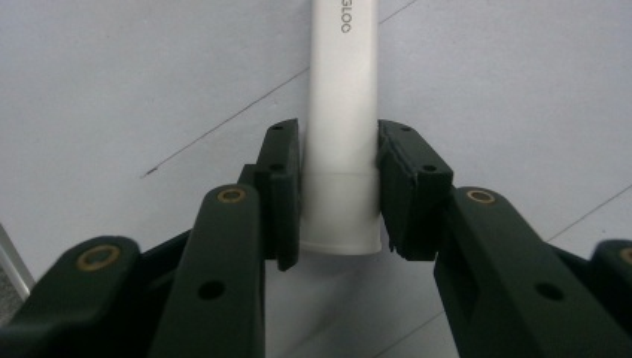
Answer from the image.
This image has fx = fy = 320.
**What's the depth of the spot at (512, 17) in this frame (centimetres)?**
It's about 11.1 centimetres away.

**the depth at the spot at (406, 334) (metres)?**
About 0.109 metres.

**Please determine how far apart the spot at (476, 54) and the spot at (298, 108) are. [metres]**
Approximately 0.064 metres.

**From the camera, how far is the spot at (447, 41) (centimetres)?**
Roughly 11.1 centimetres from the viewpoint.

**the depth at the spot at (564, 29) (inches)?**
Its depth is about 4.4 inches.

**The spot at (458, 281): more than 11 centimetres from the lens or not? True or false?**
False.

